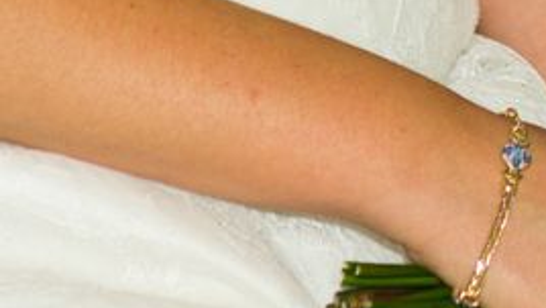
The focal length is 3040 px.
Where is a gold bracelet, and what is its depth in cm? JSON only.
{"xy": [504, 207], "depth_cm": 97.5}
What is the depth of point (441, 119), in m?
0.98
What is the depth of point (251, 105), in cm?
94.9
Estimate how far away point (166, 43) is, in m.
0.94
